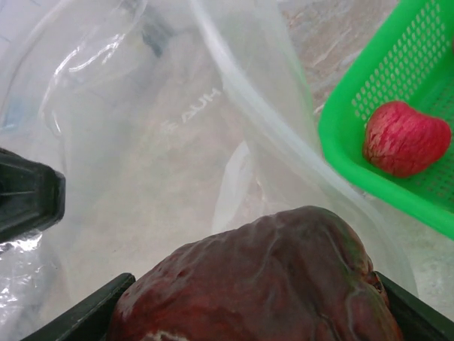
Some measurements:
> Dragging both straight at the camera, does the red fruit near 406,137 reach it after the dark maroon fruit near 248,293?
yes
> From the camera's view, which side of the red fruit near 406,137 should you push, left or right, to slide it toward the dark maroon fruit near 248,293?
right
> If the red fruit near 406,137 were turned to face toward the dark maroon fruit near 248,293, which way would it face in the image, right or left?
left
